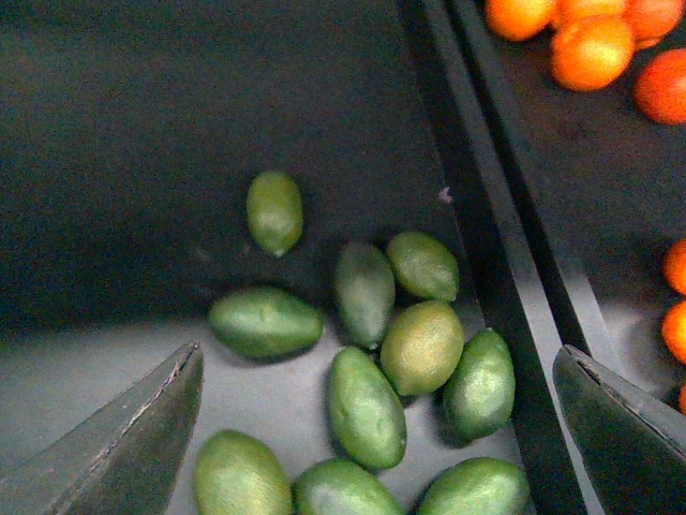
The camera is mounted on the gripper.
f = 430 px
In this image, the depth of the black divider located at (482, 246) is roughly 41.3 cm.
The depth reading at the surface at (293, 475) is 34.2 cm.
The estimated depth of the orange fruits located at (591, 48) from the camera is 51.9 cm.
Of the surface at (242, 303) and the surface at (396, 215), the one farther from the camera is the surface at (396, 215).
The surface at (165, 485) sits 8.3 cm from the camera.
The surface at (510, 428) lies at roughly 37.0 cm from the camera.
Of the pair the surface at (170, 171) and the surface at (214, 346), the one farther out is the surface at (170, 171).
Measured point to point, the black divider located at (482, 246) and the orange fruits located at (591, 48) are 31.7 cm apart.
